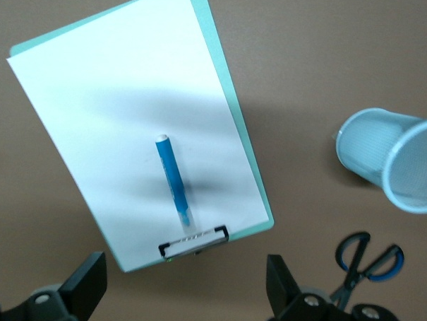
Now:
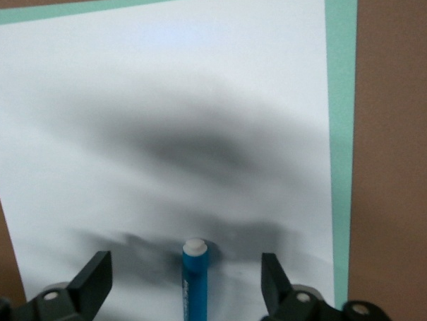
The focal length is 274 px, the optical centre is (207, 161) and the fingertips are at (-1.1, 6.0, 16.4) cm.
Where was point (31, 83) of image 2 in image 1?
[49, 80]
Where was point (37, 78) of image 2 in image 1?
[50, 77]
